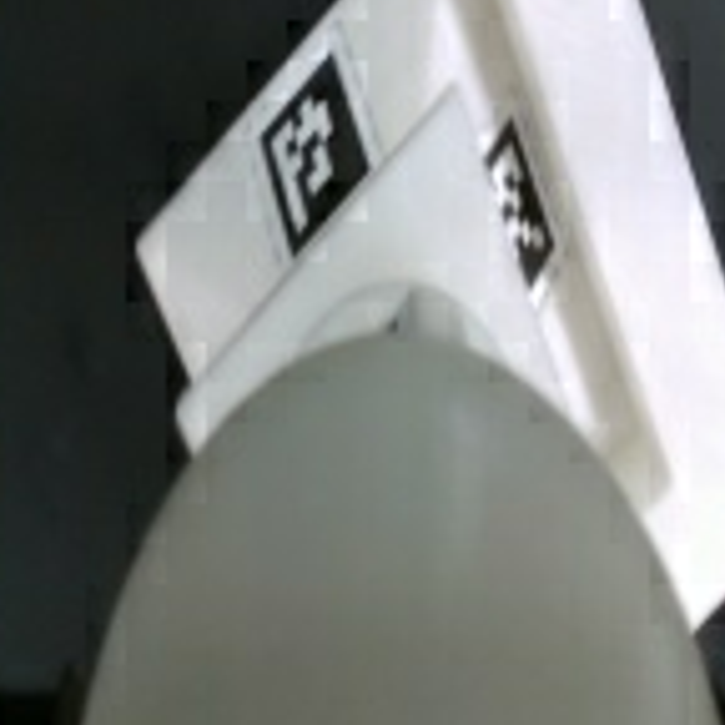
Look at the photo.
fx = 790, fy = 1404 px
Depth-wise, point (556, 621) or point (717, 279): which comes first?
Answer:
point (556, 621)
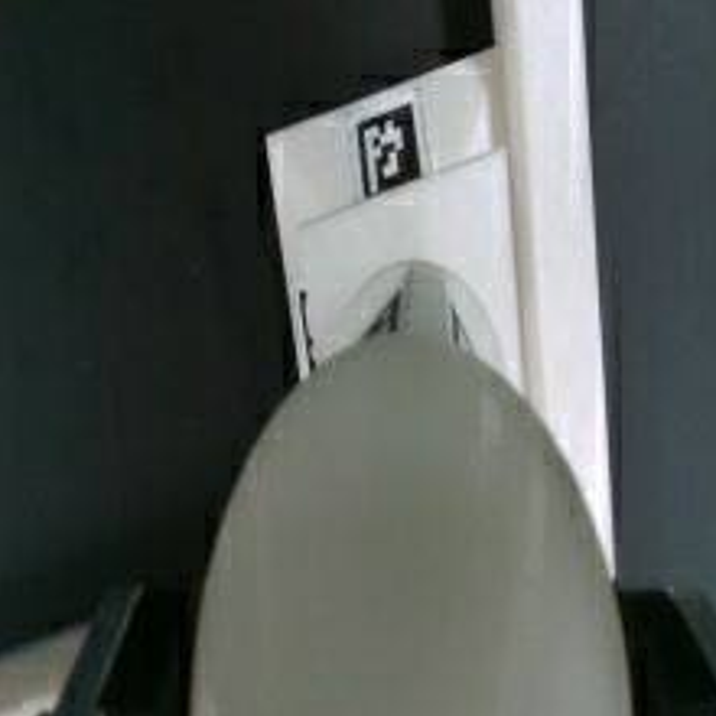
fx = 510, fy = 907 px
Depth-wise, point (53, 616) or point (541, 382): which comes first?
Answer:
point (541, 382)
